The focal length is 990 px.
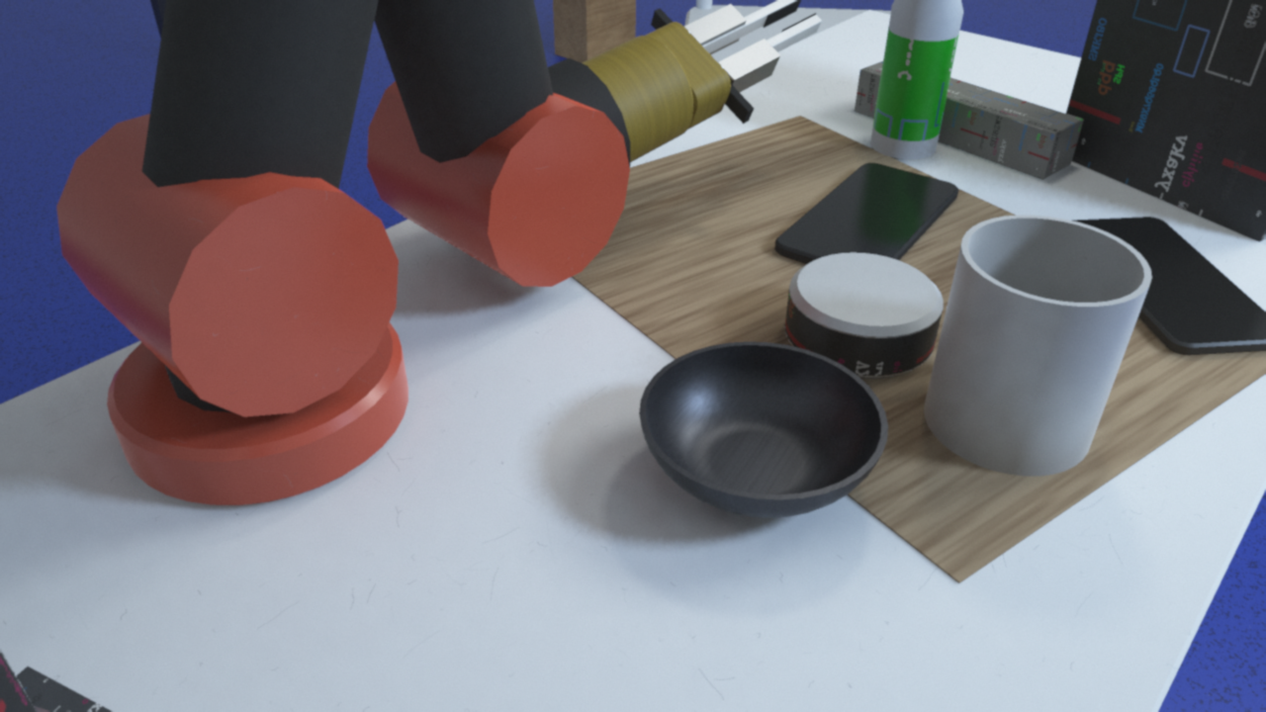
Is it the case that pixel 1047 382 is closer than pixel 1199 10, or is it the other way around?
pixel 1047 382

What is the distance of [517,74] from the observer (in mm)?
509

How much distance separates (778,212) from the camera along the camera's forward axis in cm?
69.9

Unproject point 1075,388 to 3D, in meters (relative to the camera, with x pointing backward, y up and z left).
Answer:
(-0.448, -0.015, -0.201)

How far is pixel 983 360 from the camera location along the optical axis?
1.497ft

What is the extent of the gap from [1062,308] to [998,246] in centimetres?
7.8

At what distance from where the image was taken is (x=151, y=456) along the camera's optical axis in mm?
447

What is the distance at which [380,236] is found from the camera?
0.444 m

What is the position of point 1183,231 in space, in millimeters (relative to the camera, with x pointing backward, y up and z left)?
(-681, 86, -380)

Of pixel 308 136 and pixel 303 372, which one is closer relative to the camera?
pixel 308 136

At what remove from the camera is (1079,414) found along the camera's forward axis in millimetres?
460

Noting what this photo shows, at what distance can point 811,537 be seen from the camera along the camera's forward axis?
1.467ft

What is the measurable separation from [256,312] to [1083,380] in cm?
36.5

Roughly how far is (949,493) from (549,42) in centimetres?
277.8

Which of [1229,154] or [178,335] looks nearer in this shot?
[178,335]

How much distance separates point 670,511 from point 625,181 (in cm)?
22.2

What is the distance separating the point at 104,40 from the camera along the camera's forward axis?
9.885 ft
